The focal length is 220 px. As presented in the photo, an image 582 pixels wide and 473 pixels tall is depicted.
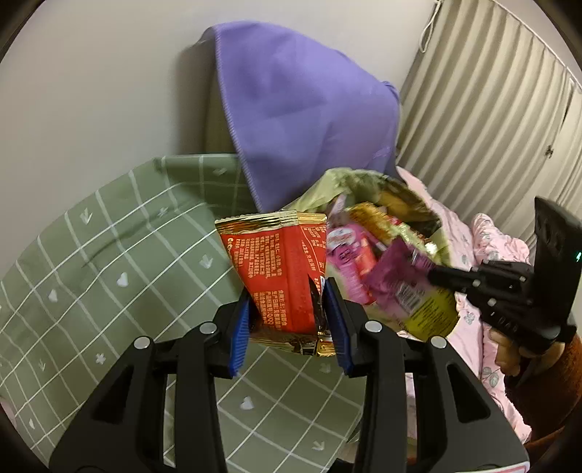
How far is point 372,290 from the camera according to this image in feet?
0.665

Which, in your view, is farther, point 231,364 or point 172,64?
point 172,64

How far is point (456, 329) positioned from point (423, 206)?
2.307 feet

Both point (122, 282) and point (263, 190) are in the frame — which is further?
point (263, 190)

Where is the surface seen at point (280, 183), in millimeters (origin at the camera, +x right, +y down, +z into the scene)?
(-10, -66, 287)

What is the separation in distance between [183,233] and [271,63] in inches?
9.45

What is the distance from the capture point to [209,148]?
29.0 cm

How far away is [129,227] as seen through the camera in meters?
0.207

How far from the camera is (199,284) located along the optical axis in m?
0.233

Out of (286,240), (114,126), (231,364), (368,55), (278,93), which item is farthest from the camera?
(368,55)

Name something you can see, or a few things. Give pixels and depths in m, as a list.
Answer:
- green bed sheet (109, 262): 0.188 m
- purple pillow (306, 109): 0.269 m
- red-gold wrapper (280, 269): 0.098 m

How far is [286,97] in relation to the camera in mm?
251

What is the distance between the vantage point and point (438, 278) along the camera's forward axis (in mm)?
166

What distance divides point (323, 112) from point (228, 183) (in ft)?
0.550

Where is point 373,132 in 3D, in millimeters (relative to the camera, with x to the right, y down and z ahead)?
(225, -271, 519)

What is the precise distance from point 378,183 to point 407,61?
160.7 cm

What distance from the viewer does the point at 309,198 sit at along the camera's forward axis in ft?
0.807

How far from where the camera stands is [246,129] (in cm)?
24.2
